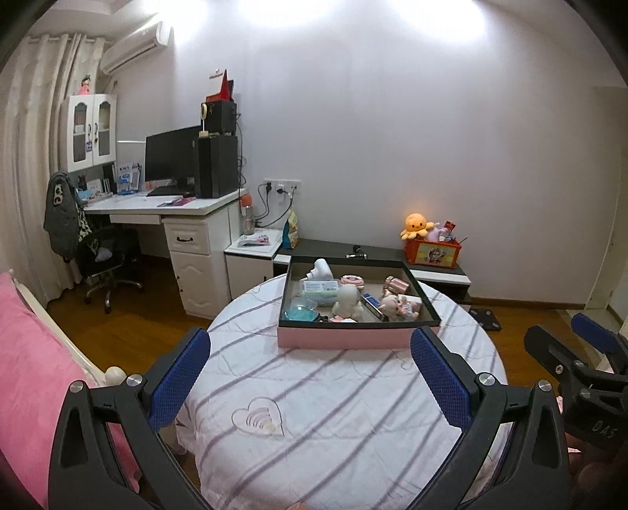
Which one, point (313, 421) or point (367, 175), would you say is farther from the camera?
point (367, 175)

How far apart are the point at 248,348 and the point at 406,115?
1.493m

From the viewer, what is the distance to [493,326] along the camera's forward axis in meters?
1.347

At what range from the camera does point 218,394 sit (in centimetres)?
28.1

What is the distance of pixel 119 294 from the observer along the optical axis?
4.973ft

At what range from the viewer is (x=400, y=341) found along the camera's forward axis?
37.5 cm

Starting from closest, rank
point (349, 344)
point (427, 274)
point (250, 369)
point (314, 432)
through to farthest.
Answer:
point (314, 432)
point (250, 369)
point (349, 344)
point (427, 274)

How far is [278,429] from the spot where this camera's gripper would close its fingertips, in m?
0.213

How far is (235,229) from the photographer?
146.3cm

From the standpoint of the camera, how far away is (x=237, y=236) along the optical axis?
150.7 cm

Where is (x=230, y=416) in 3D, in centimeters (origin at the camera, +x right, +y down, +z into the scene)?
(-10.0, 20.5, 25.2)

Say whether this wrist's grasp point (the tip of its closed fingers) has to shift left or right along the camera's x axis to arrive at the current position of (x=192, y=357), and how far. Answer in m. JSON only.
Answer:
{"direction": "left", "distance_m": 0.048}

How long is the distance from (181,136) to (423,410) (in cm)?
178.4

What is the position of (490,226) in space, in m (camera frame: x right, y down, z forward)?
(1.313, -0.228, 1.368)

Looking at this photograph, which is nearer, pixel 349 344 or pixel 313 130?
pixel 349 344

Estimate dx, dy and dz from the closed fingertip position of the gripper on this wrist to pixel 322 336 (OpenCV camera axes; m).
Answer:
(0.022, 0.089, 0.239)

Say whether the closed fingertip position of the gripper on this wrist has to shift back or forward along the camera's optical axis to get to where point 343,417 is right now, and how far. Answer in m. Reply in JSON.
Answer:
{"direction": "forward", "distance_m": 0.133}

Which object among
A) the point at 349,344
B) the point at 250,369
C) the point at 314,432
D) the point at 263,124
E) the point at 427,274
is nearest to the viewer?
the point at 314,432

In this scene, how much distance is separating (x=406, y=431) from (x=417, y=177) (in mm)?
1450

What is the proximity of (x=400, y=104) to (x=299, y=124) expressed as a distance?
2.114 ft

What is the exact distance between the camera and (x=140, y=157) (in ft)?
5.222

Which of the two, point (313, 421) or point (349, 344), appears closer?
point (313, 421)

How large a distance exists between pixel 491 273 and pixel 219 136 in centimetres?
212.0

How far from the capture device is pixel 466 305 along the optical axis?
4.008 ft

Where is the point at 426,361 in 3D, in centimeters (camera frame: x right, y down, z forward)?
(5.1, 4.5, 8.8)

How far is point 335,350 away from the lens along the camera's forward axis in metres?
0.380

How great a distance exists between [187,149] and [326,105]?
0.941 meters
